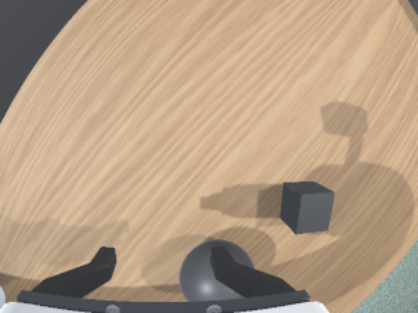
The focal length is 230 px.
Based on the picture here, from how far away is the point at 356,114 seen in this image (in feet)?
0.700

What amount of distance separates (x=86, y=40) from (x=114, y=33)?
0.082ft

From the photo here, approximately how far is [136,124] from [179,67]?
0.194ft

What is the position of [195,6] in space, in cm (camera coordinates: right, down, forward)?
(-0.4, -13.2, 17.7)

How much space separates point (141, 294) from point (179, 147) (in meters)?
0.161

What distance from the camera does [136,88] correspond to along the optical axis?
180 mm

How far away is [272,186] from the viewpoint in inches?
8.29

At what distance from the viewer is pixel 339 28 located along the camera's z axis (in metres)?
0.198

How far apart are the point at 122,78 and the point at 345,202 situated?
0.252 meters

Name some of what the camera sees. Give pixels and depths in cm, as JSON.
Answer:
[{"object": "cube", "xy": [306, 207], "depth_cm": 18.0}, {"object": "ball", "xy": [202, 276], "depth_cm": 15.4}]

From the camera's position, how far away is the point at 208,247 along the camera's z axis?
6.86 inches

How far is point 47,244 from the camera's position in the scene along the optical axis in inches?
7.34

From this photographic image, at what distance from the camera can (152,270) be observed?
207 mm

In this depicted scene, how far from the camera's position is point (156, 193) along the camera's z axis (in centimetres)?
19.6

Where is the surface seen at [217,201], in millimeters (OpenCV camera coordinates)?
(8, 40, 205)
